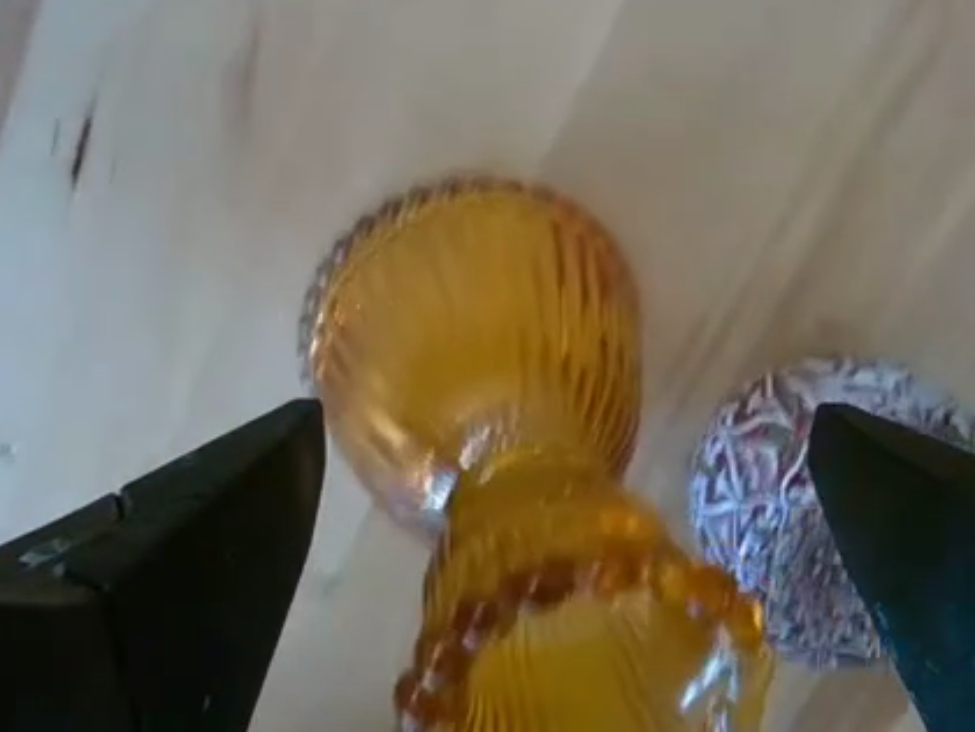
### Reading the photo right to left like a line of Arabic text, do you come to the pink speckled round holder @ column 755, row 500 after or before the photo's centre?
before

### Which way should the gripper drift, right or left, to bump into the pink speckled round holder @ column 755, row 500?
right

